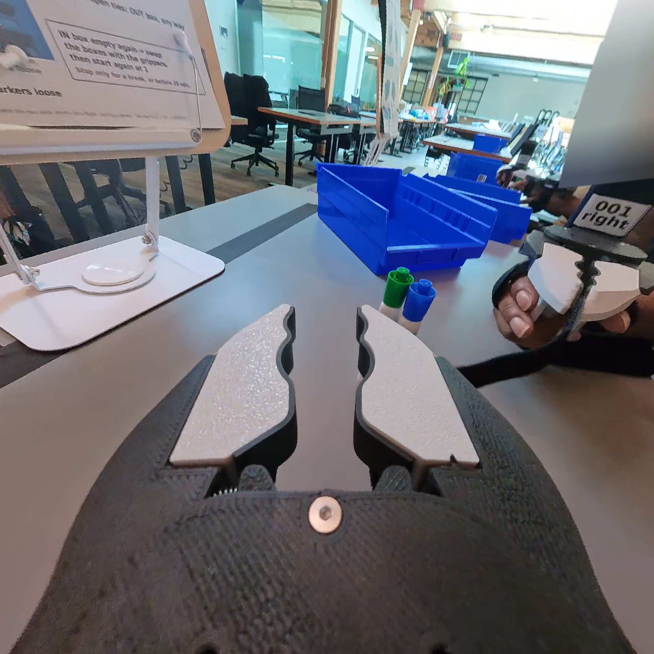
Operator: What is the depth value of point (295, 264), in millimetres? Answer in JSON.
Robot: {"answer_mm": 433}
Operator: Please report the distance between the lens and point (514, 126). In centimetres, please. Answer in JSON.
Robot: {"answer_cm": 439.4}
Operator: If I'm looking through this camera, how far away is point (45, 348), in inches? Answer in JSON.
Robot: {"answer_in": 9.6}
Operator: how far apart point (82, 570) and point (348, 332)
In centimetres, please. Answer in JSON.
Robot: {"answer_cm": 28.8}
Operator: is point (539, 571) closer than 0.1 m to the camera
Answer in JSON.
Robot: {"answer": true}
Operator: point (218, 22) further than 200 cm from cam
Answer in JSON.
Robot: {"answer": true}
